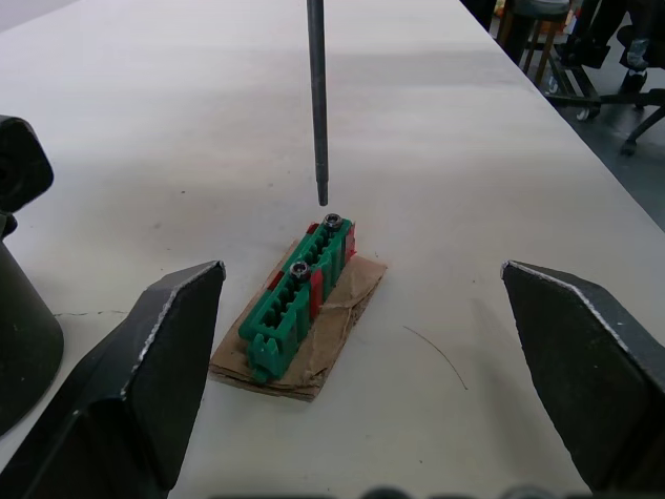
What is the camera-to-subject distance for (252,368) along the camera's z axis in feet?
0.324

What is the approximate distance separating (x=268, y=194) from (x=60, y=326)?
0.081 metres

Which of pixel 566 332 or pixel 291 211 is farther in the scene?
pixel 291 211

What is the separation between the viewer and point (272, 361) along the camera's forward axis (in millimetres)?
90

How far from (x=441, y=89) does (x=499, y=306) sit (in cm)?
16.6

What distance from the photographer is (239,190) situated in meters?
0.162

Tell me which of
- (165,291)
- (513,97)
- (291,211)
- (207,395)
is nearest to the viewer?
(165,291)

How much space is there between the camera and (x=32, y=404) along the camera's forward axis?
94 millimetres

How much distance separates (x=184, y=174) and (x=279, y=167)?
0.130 ft

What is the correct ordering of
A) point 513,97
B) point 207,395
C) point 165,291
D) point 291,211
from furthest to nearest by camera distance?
point 513,97 > point 291,211 > point 207,395 > point 165,291

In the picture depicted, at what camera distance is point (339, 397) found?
0.098 m

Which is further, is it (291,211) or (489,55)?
(489,55)

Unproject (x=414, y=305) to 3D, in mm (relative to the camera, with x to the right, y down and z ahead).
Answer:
(23, 16, 119)

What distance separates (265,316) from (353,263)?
0.039 m

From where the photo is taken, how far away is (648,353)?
0.062 m

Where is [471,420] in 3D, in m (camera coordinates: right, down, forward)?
(0.031, 0.039, 0.093)

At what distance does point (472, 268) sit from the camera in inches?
5.08

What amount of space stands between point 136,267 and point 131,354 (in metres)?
0.077

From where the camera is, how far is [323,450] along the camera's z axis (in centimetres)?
8.9

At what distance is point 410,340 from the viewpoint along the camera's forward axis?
110mm

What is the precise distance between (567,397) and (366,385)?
0.044 metres

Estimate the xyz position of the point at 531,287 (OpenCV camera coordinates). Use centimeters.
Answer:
(4.2, 0.8, 8.8)

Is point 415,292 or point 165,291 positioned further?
point 415,292
